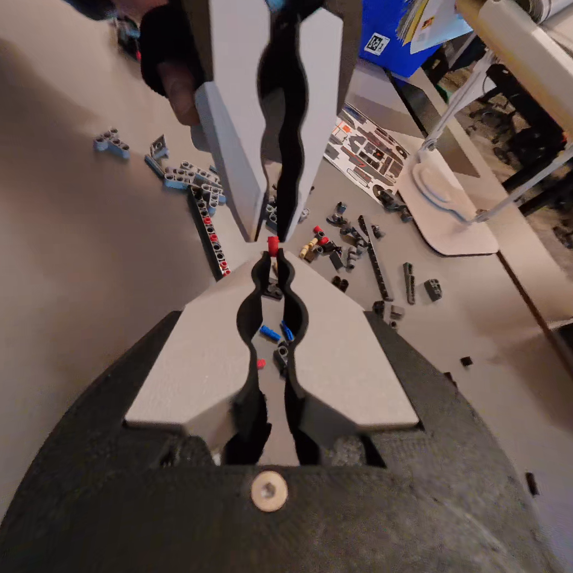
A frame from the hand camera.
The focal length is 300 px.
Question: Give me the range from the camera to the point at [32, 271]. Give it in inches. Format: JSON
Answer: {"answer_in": 6.7}

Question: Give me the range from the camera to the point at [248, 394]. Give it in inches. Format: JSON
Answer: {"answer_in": 2.8}

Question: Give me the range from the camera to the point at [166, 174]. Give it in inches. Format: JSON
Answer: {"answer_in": 9.3}

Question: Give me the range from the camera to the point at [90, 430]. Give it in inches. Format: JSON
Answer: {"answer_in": 2.4}

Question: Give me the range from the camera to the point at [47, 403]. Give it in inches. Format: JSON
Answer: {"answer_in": 5.8}

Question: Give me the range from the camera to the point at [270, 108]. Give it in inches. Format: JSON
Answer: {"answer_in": 6.1}

